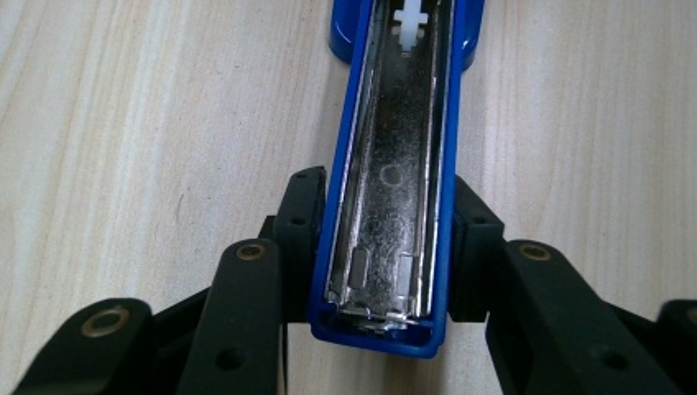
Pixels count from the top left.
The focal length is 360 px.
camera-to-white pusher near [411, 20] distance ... 89 millimeters.
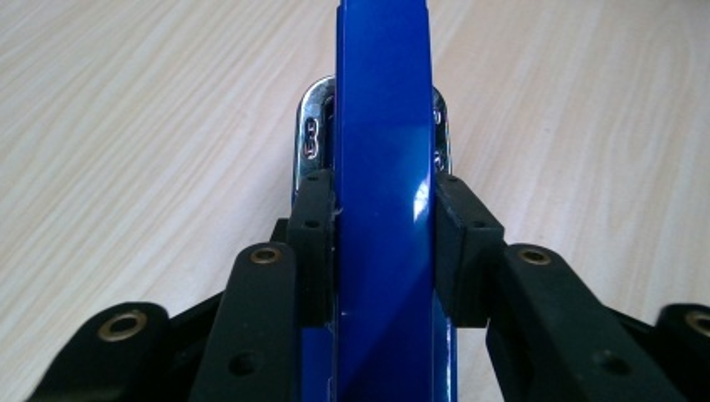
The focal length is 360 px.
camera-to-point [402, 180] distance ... 92 millimeters.
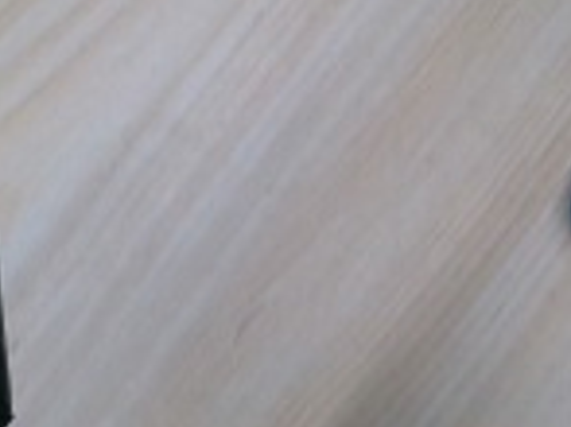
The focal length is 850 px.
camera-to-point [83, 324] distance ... 176 millimeters.
